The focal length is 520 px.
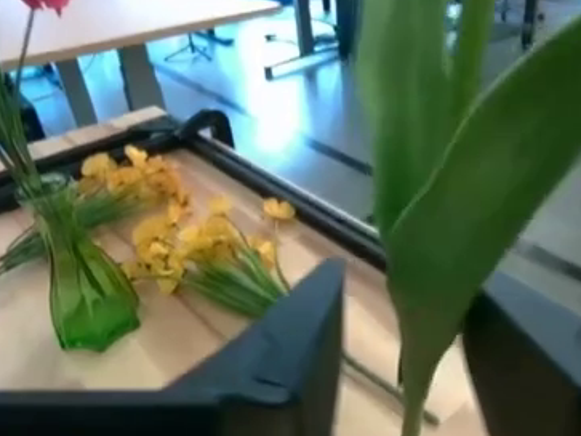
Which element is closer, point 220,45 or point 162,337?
point 162,337

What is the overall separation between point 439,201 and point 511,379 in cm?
2.9

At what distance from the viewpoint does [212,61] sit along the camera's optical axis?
13.052 ft

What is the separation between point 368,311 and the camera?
15.84 inches

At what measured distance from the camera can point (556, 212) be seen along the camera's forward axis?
1883 mm

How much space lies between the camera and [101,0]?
1.853m

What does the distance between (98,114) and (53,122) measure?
0.209 meters

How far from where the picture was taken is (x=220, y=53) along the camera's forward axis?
163.39 inches

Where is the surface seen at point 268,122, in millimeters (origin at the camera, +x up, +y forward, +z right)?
(528, 2900, -113)

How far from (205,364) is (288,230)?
44.7cm

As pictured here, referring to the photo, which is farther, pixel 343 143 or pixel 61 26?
pixel 343 143

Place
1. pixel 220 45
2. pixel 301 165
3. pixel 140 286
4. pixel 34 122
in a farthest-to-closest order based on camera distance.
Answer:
1. pixel 220 45
2. pixel 301 165
3. pixel 34 122
4. pixel 140 286

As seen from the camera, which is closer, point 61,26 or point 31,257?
point 31,257

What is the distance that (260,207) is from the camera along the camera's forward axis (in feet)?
1.834

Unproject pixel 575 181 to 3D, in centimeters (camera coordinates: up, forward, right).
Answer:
(14.9, 202.8, 119.4)

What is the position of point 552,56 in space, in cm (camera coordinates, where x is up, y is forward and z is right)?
(2.1, 6.3, 3.4)

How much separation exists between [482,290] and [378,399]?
27.1cm

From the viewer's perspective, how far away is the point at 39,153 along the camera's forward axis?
0.714 meters

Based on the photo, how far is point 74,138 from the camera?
0.752 metres

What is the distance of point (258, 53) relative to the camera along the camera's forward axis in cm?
401.2

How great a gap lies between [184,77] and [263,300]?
3.578m

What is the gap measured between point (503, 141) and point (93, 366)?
0.390 m

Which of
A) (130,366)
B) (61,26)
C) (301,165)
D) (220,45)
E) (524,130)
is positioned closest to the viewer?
(524,130)
